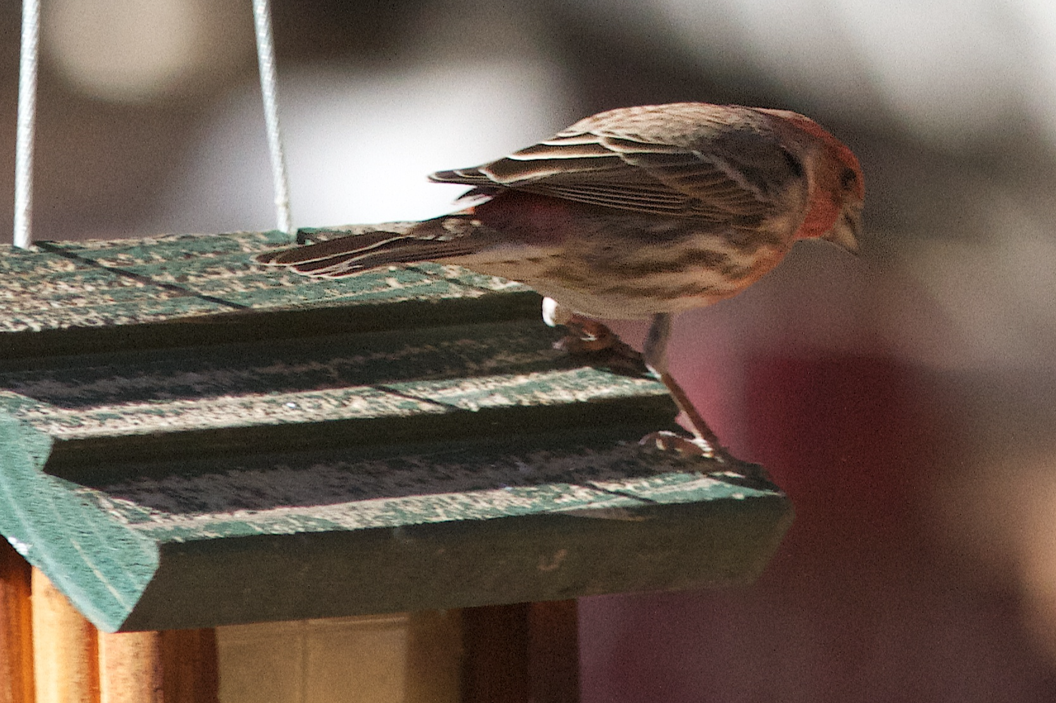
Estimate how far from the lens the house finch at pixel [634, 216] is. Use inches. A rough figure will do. Approximately 19 in.
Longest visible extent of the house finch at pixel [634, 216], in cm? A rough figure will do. Approximately 13 cm.
